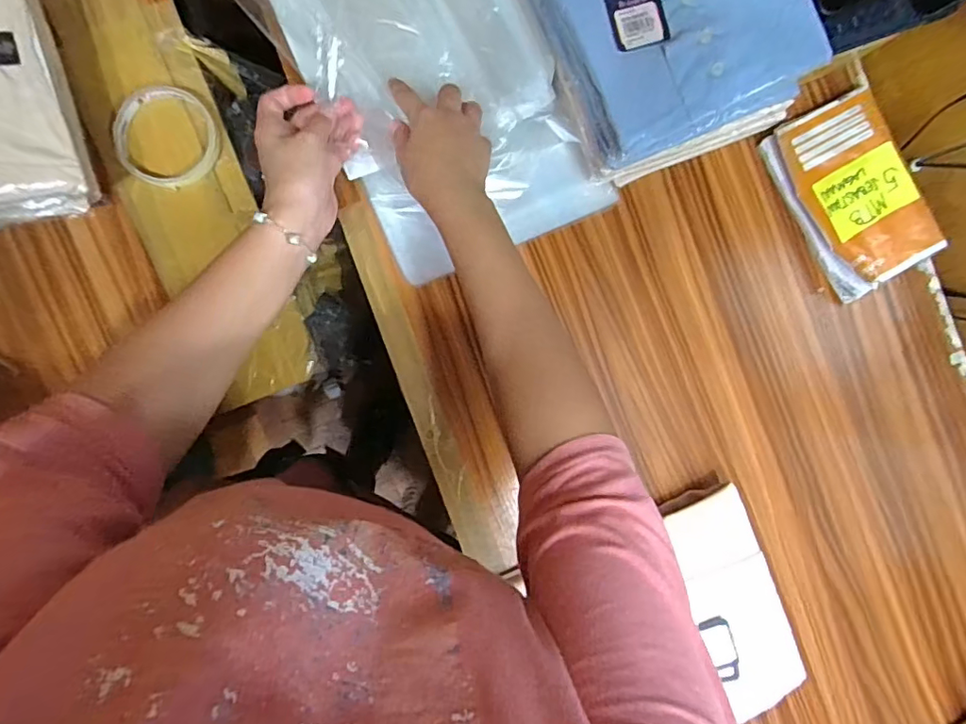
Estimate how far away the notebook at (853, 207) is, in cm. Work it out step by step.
Edge pixels: (812, 110), (896, 276)
True size ≈ 20.3 cm
Size in pixels = √((896 - 812)² + (276 - 110)²) = 186 px
Focal length ≈ 530 px
Distance from the camera = focal length × true size / size in pixels = 530 × 20.3 / 186 = 57.8 cm
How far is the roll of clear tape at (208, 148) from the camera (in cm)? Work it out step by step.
Edge pixels: (112, 137), (220, 137)
True size ≈ 9.6 cm
Size in pixels = 220 - 112 = 108 px
Distance from the camera = focal length × true size / size in pixels = 530 × 9.6 / 108 = 47.1 cm
